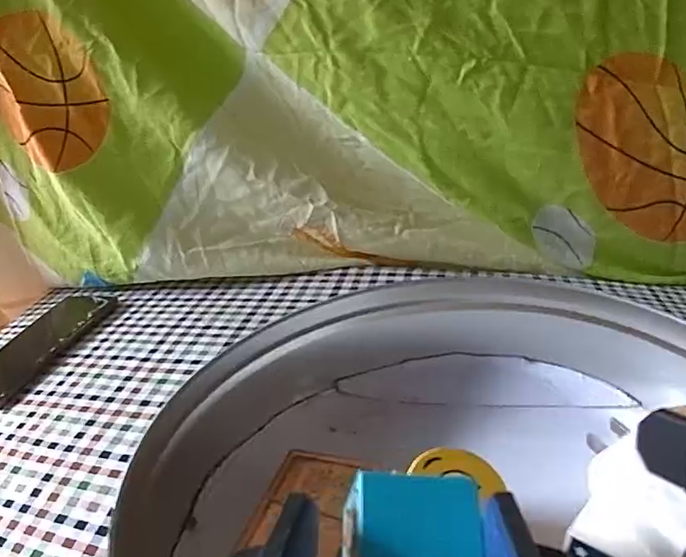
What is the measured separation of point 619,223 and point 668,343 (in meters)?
0.20

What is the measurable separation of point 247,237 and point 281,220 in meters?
0.03

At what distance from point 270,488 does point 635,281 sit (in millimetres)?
382

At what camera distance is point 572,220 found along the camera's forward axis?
39.3cm

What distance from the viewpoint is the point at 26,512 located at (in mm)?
204

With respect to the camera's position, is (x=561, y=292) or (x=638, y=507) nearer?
(x=638, y=507)

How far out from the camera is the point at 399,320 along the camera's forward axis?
266mm

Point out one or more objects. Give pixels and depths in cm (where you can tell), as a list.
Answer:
- charger (644, 526): 12.2 cm
- phone (38, 348): 35.3 cm
- round metal tray (215, 394): 21.0 cm
- wooden tile (306, 484)

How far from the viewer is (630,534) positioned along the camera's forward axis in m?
0.12

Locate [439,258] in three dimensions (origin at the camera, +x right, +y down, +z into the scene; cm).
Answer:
(8.4, -1.9, 43.9)

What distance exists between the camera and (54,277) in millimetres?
466

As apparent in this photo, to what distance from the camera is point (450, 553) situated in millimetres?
102

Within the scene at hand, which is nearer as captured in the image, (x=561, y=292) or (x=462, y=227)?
(x=561, y=292)

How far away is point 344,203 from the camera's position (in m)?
0.42

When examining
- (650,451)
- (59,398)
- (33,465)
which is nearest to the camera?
(650,451)

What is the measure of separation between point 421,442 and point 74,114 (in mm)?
390

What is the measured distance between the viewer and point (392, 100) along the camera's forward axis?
370mm

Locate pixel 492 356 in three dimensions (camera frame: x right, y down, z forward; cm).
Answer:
(8.4, 4.3, 27.3)
